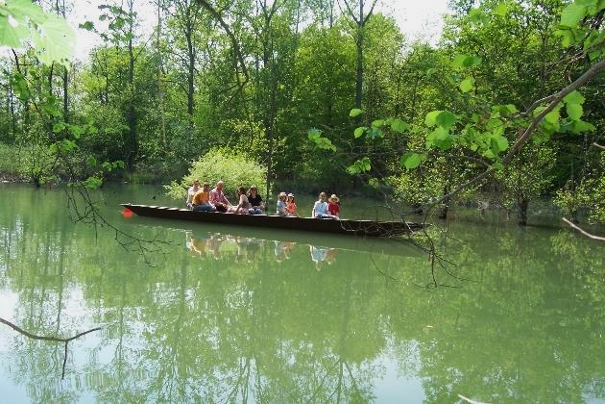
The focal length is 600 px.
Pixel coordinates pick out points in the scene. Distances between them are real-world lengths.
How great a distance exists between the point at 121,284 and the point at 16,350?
8.49 feet

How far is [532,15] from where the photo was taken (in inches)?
661

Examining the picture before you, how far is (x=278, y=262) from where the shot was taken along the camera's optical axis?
9641 millimetres

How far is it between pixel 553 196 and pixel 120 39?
1574 cm

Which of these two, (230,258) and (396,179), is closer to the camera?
(230,258)

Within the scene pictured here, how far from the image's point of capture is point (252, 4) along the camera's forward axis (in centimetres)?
395

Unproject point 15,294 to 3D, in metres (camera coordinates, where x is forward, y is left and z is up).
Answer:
(6.78, 3.26, -1.06)

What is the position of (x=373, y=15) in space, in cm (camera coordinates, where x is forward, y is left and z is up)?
(2727, -323, 851)

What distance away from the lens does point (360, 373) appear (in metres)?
4.90

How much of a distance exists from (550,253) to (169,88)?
77.0 ft

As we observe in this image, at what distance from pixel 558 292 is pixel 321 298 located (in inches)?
129

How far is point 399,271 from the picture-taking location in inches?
364

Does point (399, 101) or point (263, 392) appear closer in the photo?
point (263, 392)

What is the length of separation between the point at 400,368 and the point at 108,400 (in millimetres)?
2331

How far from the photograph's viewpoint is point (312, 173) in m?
25.6

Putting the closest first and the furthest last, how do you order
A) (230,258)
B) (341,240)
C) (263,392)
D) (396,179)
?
(263,392) → (230,258) → (341,240) → (396,179)

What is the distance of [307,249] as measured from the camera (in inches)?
430

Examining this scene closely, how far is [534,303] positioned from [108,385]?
5.18 m

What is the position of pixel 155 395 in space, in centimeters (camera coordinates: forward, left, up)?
(432, 107, -141)

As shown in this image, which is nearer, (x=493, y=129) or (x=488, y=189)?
(x=493, y=129)

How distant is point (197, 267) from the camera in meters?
8.86

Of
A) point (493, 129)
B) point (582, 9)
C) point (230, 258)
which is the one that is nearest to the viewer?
point (582, 9)

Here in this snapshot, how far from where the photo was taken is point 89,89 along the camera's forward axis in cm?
3431
